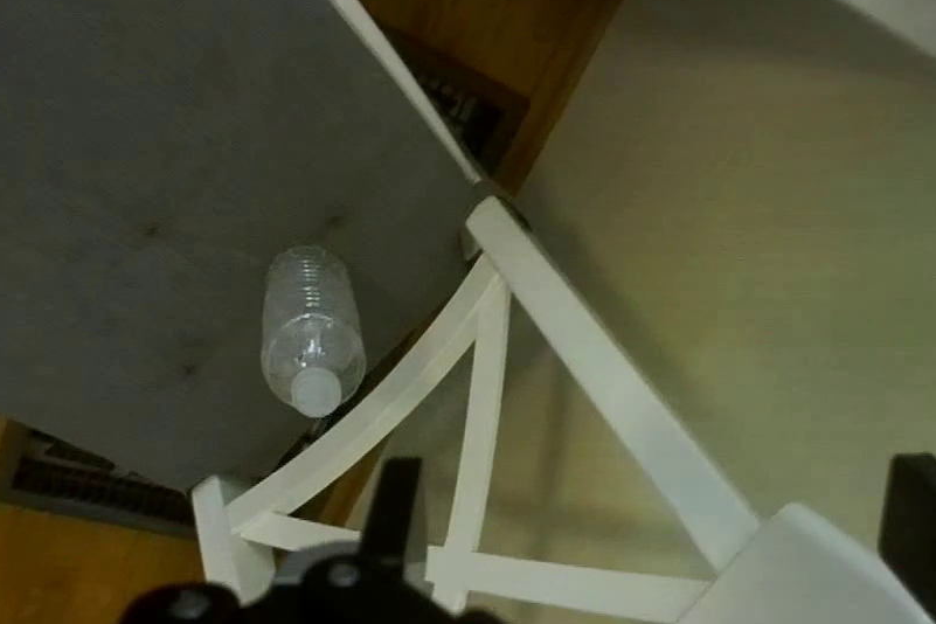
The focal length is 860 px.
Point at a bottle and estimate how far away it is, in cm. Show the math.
Location: (313, 341)
Edge pixels: (263, 331), (359, 331)
Size in the image = 359 - 263 = 96 px
True size ≈ 5.7 cm
Distance = focal length × true size / size in the image = 860 × 5.7 / 96 = 51.1 cm
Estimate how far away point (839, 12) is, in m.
0.702
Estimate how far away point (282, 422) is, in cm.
72.3
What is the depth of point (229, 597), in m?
0.111
